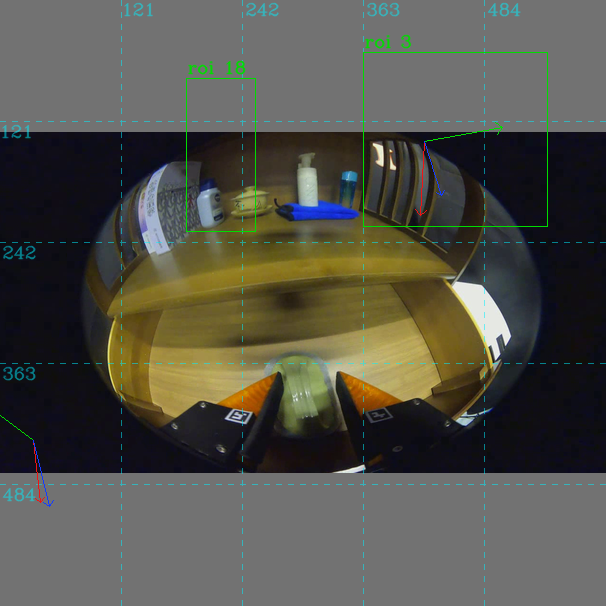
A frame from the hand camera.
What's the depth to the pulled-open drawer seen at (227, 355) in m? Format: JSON {"answer_m": 0.179}
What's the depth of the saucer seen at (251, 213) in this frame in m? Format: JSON {"answer_m": 0.240}
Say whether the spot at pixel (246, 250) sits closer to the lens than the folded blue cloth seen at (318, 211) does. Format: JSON {"answer": true}
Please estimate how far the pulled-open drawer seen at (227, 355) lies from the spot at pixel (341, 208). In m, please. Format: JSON {"answer_m": 0.333}
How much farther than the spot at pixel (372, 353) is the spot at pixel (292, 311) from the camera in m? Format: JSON {"answer_m": 0.051}
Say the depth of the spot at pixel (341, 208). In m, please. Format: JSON {"answer_m": 0.235}
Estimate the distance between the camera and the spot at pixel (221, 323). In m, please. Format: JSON {"answer_m": 0.215}
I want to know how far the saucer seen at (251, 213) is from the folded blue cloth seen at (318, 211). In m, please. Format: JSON {"answer_m": 0.125}
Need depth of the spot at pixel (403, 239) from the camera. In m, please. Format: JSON {"answer_m": 0.197}
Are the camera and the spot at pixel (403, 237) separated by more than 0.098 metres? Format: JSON {"answer": true}
